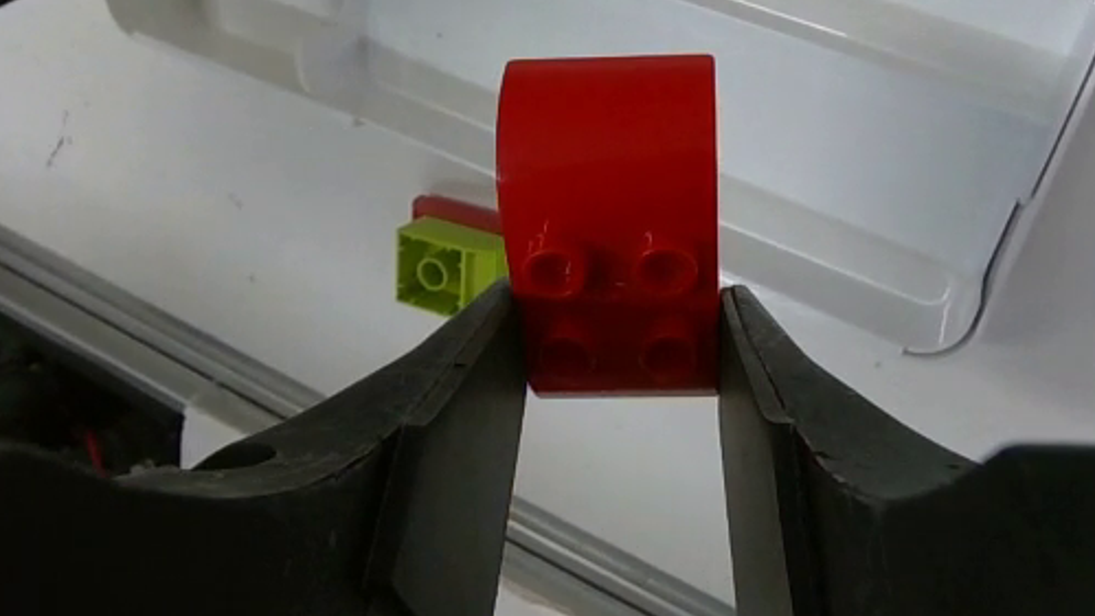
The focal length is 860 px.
Q1. Please work out how wide the small red plastic brick at (604, 158) is.
A) 0.007 m
B) 0.031 m
C) 0.062 m
D) 0.015 m
A1. B

Q2. What's the distance to the small red plastic brick at (604, 158) from the camera position?
A) 0.074 m
B) 0.122 m
A2. B

Q3. Along whichever side is longest, how long is the small red plastic brick at (604, 158)?
A) 0.202 m
B) 0.053 m
C) 0.393 m
D) 0.103 m
A3. B

